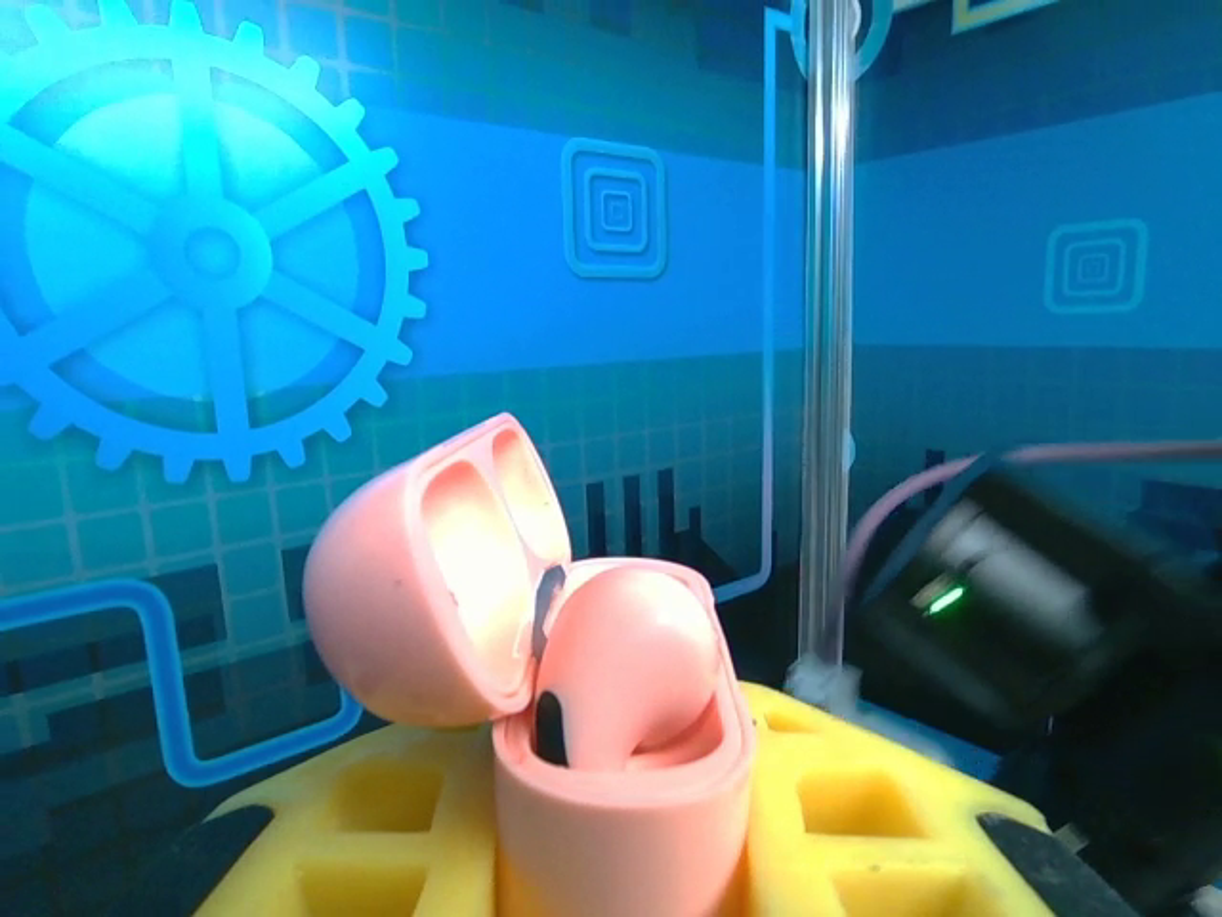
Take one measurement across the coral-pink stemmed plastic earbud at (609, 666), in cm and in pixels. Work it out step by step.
Actual size ≈ 1.7 cm
Endpoints: (542, 650), (713, 693)
Size in the image = √((713 − 542)² + (693 − 650)²) = 176 px
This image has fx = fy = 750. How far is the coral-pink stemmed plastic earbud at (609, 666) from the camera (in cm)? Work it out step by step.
Distance = focal length × actual size ÷ size in the image = 750 × 1.7 ÷ 176 = 7.2 cm
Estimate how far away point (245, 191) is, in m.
0.472
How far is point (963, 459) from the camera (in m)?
0.734
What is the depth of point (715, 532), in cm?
78.0
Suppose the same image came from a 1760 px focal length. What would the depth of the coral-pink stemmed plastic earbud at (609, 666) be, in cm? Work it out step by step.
Distance = focal length × actual size ÷ size in the image = 1760 × 1.7 ÷ 176 = 17.0 cm
